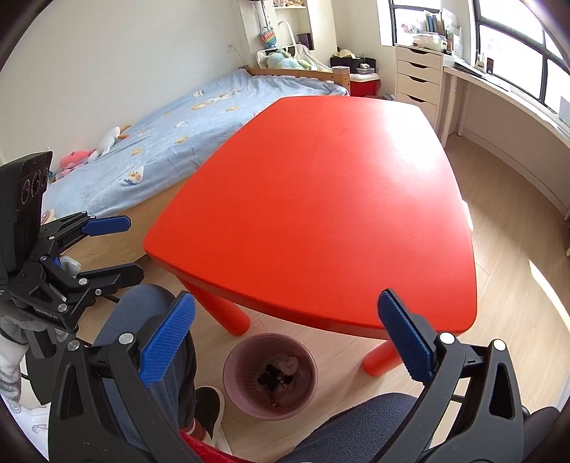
Along the optical axis, pixel (321, 84) is offset behind the bin @ (246, 360) by 41 cm.
Pixel (293, 303) has a depth from the camera of 23 cm.
In terms of distance to the camera, between pixel (135, 85) and pixel (276, 262) the larger belongs to pixel (135, 85).
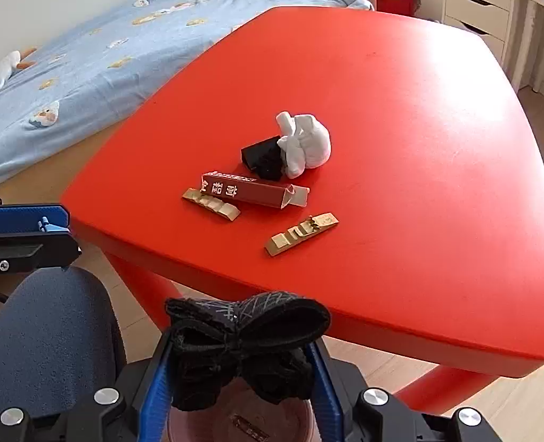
Along the optical axis, pixel (16, 317) is offset behind the crumpled black wad @ (245, 343) by 13 cm.
The bed @ (110, 48) has a depth from the camera of 93 cm.
In terms of distance to the camera, between pixel (252, 88) and the small scrap @ (252, 430) the larger belongs to the small scrap @ (252, 430).
